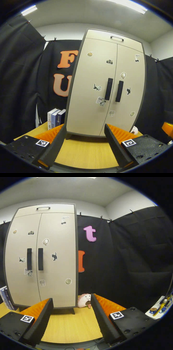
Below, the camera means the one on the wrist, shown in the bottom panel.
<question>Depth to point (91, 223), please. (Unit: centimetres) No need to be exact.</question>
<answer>~120 cm</answer>
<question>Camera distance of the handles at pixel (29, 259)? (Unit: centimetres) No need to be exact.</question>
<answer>~35 cm</answer>
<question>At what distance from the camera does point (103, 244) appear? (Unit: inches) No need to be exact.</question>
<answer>~50 in</answer>
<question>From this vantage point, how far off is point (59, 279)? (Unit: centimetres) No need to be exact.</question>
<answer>~47 cm</answer>
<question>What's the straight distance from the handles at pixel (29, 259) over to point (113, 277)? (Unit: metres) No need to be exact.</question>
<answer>~1.13 m</answer>
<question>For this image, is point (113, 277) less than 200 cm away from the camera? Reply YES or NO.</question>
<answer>YES</answer>
